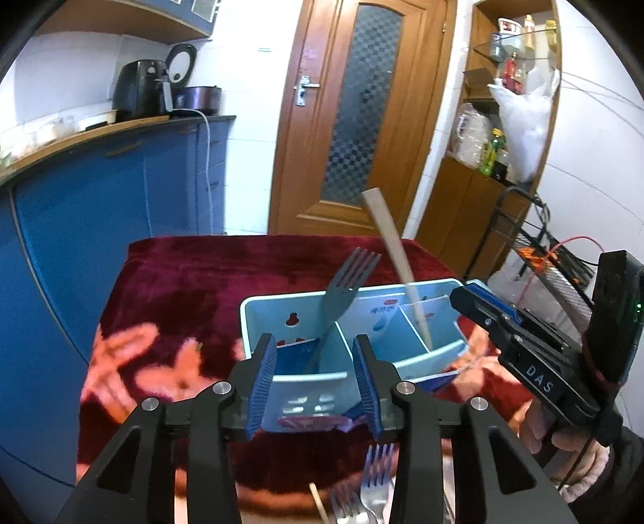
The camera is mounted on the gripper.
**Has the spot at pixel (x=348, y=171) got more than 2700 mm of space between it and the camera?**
no

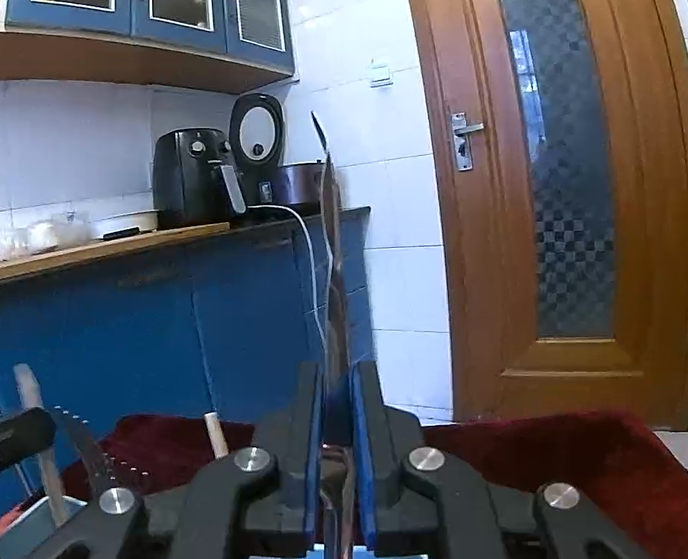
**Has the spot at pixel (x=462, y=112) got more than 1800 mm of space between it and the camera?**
no

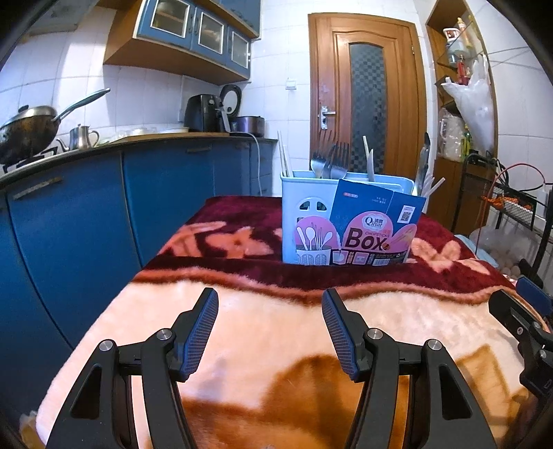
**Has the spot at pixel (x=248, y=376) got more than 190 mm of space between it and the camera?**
no

